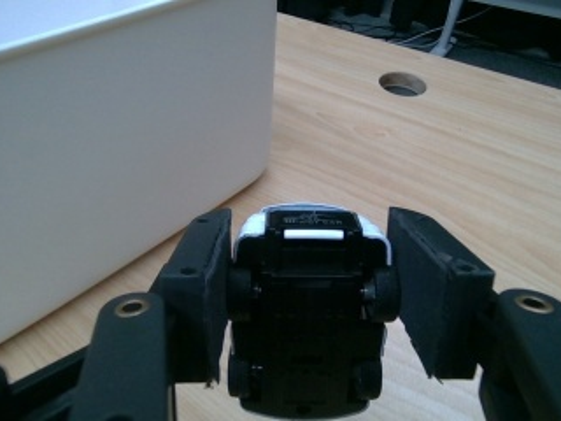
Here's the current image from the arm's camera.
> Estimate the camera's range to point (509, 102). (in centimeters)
38.3cm
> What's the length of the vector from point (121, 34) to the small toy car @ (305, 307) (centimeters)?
12.5cm
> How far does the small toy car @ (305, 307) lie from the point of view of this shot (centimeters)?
8.9cm
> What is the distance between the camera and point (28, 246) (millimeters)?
172mm
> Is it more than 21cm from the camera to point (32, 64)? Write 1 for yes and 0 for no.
0
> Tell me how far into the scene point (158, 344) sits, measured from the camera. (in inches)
2.2in
